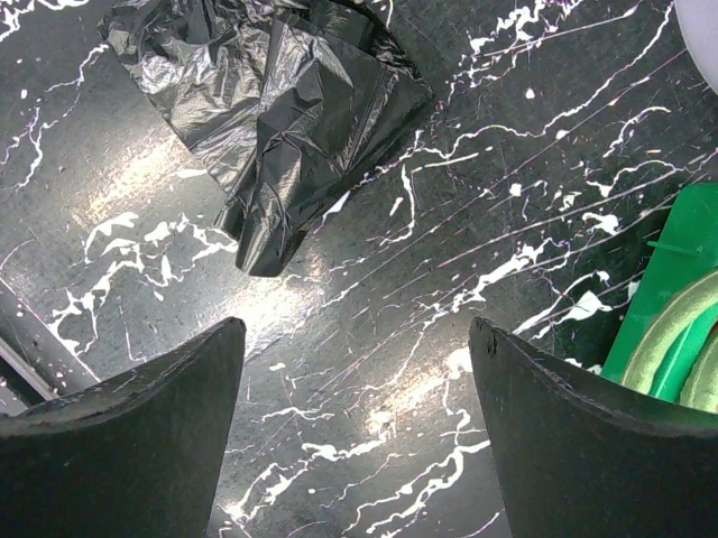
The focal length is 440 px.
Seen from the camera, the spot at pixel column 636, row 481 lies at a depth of six centimetres.
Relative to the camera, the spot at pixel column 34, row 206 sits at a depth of twenty-three centimetres.
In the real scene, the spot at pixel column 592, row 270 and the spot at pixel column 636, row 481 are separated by twenty-one centimetres, point to point.
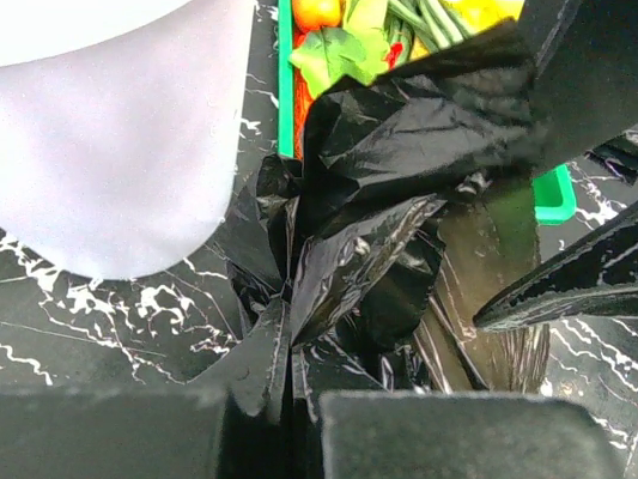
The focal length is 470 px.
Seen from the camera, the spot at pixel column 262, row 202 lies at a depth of thirteen centimetres.
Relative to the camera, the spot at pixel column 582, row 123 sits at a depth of twelve centimetres.
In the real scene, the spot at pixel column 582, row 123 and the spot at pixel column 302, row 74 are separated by thirty-two centimetres, point to point.
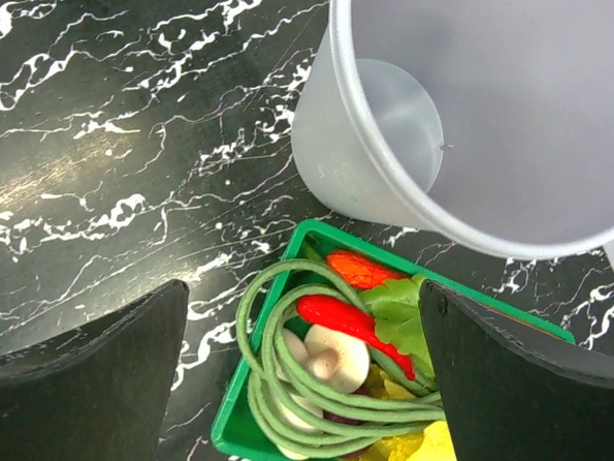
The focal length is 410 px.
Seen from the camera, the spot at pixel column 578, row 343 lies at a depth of fifty-six centimetres.
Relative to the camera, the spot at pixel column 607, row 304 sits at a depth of fifty-seven centimetres.
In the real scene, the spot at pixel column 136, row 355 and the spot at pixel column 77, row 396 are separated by three centimetres, point to point.
